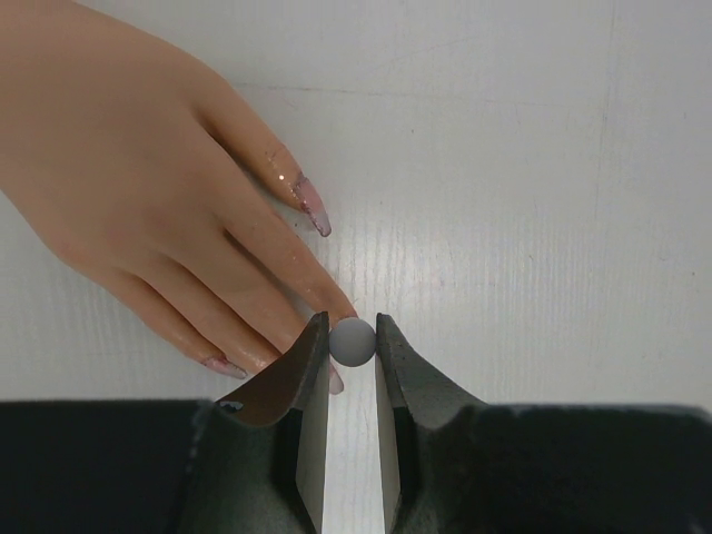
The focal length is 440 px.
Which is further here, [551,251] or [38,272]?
[551,251]

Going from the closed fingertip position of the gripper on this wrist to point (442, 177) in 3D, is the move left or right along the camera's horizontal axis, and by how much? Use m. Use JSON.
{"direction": "right", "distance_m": 0.040}

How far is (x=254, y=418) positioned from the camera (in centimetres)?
6.8

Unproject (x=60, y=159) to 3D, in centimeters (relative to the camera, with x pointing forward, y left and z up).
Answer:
(13.9, 9.6, 3.7)

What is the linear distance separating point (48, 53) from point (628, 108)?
0.816ft

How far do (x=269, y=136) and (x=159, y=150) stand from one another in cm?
4.1

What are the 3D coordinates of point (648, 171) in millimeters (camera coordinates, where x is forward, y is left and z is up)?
(227, -152, 54)

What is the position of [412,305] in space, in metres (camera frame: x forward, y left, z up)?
(0.206, -0.025, -0.015)

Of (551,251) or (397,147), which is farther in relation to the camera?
(551,251)

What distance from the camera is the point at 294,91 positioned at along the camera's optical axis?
182 millimetres

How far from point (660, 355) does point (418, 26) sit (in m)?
0.218

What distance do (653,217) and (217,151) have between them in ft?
0.728

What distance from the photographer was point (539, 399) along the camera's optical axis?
0.229m

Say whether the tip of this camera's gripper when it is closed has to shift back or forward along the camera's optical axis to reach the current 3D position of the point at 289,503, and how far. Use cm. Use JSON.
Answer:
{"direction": "back", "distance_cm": 8.6}

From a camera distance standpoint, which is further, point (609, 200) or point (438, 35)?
point (609, 200)

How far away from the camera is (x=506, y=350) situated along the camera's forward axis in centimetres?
22.0

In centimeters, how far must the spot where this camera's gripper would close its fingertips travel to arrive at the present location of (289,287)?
3.7

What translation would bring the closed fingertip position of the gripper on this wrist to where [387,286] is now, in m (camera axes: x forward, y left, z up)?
(0.052, -0.015, 0.011)

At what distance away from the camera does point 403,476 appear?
55 millimetres

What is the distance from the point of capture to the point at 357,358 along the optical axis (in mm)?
132

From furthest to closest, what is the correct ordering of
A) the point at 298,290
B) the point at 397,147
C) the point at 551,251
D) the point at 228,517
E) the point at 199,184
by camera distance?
1. the point at 551,251
2. the point at 397,147
3. the point at 298,290
4. the point at 199,184
5. the point at 228,517

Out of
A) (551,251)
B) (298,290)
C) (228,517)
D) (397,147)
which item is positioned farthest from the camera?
(551,251)

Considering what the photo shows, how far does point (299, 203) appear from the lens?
0.569ft

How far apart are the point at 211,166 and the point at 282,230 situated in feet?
0.111

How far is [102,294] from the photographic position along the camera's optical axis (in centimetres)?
17.5

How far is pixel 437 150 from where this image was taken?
19.9 centimetres

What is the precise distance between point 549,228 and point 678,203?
81 mm
